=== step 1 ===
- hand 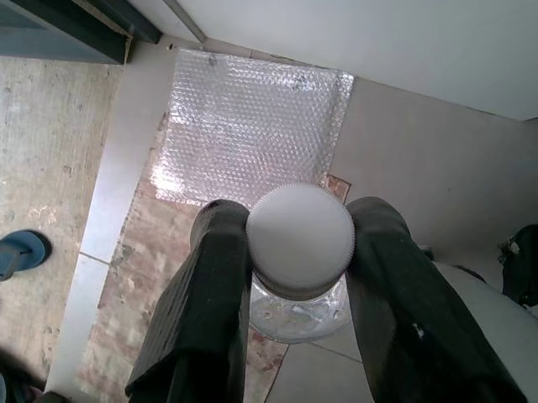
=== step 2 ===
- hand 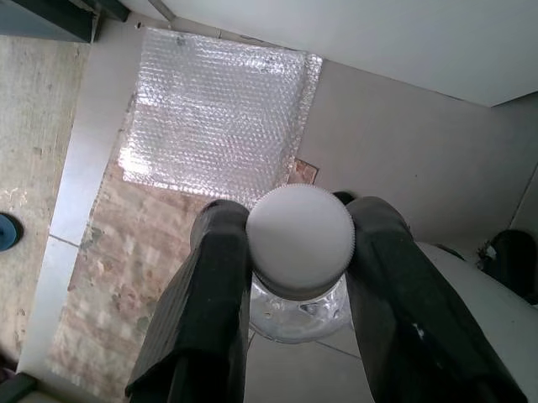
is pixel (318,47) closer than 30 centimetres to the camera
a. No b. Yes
a

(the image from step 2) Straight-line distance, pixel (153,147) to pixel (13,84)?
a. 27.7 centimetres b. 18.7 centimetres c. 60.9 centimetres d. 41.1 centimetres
d

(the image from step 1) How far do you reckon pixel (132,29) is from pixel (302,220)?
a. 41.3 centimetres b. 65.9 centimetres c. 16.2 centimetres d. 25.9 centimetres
b

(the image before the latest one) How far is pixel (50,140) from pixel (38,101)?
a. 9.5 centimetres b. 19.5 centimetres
a

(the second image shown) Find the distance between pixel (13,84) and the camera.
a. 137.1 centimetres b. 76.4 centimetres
b

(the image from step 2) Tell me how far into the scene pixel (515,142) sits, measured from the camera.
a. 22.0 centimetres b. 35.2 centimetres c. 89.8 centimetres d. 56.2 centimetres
d

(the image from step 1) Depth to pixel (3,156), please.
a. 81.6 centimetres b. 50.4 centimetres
a

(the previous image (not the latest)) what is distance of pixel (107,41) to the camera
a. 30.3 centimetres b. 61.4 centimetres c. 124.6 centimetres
b

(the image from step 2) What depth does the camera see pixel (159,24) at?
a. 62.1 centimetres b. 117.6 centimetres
a

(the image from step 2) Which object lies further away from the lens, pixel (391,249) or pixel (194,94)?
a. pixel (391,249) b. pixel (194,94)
b

